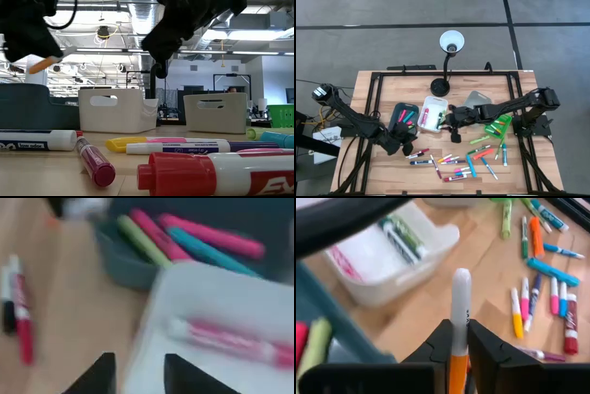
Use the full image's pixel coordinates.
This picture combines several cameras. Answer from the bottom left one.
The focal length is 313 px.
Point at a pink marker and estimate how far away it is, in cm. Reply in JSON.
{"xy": [234, 343], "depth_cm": 27.4}
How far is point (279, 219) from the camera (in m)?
0.340
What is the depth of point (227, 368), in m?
0.278
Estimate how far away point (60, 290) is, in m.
0.332
